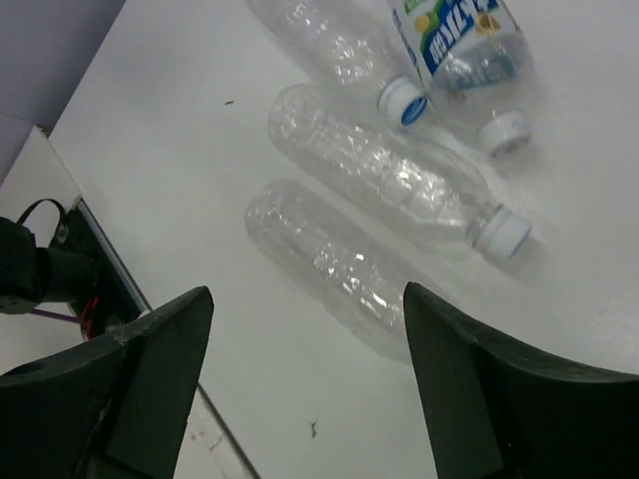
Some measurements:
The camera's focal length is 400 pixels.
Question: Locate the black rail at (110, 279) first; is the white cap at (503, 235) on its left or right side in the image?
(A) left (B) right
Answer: B

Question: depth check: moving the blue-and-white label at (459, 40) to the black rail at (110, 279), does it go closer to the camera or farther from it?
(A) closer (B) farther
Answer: B

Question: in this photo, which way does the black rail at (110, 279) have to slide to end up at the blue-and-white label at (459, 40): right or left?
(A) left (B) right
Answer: B

